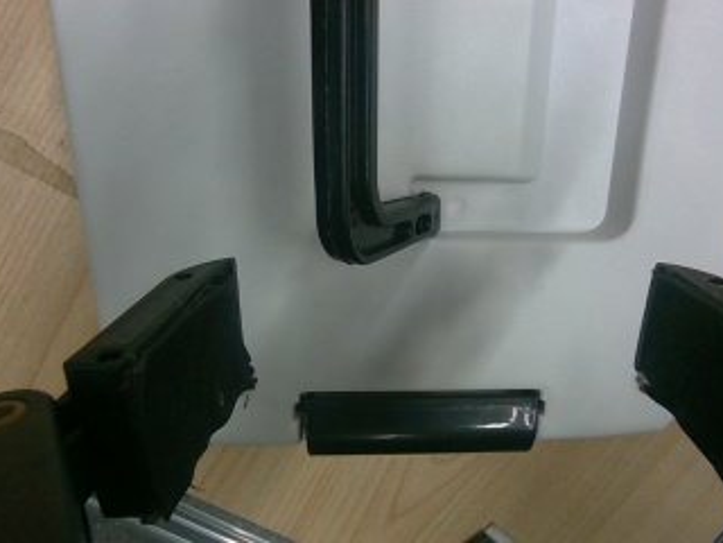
**Using a depth slice that isolates whichever of the black latch and the black handle is nearer, would the slice contain the black handle?**
yes

**Measuring in pixels up from the bottom edge of the photo, is the black handle at a greater height than the black latch?**
yes

**Suppose a lens blur is added that grows stronger with distance from the camera. Which of the black handle or the black latch would be less blurred?**
the black handle

